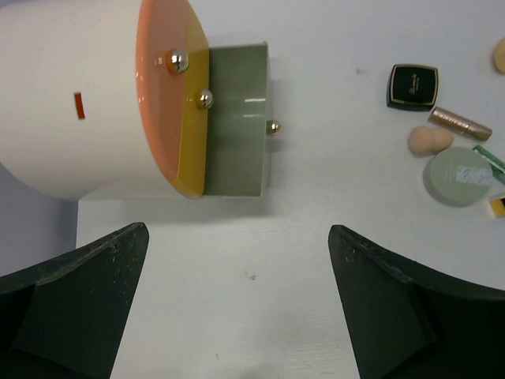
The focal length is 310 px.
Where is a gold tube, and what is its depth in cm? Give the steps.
Position in the image: (465, 126)
Edges: (432, 113), (489, 137)
Size in the image = √((489 - 432)² + (137 - 113)²) = 62 px
Real size ≈ 8.0 cm
Distance from the camera = focal length × real size / size in the image = 310 × 8.0 / 62 = 40.0 cm
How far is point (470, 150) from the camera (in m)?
0.403
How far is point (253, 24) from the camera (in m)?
0.531
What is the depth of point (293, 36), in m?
0.513
